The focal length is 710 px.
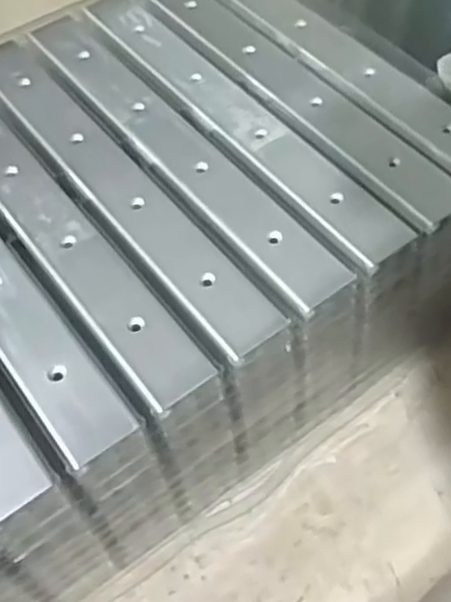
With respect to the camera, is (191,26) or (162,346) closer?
(162,346)

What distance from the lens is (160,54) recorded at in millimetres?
410

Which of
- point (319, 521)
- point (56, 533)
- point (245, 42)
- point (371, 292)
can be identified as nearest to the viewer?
point (56, 533)

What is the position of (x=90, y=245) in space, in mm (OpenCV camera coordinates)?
(-64, -26, 338)

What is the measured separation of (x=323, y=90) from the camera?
388 millimetres

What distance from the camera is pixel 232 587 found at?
1.167 feet

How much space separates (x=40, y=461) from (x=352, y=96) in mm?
248

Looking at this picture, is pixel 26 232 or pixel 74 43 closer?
pixel 26 232

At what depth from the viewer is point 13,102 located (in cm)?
39.5

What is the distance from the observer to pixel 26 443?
284 millimetres

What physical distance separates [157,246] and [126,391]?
76 millimetres

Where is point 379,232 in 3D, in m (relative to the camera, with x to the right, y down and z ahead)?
(0.073, -0.032, 0.333)

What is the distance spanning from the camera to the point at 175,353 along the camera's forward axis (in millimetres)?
303

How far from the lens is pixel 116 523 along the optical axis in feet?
1.084

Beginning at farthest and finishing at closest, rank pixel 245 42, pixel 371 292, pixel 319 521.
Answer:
pixel 245 42 → pixel 319 521 → pixel 371 292

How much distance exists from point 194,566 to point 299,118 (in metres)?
0.242

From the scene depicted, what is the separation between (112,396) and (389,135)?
19.6cm

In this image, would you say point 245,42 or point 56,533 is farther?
point 245,42

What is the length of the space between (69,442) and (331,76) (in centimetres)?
24.5

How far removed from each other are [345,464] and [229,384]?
116 millimetres

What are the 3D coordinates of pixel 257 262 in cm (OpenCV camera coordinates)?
(1.5, -1.8, 32.8)

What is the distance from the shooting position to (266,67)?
402 millimetres

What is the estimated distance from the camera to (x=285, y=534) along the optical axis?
371mm
